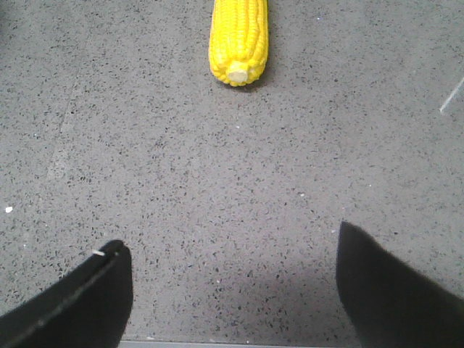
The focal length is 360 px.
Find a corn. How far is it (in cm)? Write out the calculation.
Location: (239, 38)
Edge pixels: (209, 43), (267, 43)
Size in the image = 267 - 209 = 58 px
Real size ~ 4.9 cm
Depth = focal length * real size / size in the image = 360 * 4.9 / 58 = 30.4 cm
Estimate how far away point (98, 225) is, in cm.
26.1
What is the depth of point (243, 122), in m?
0.304
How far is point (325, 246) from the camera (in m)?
0.254
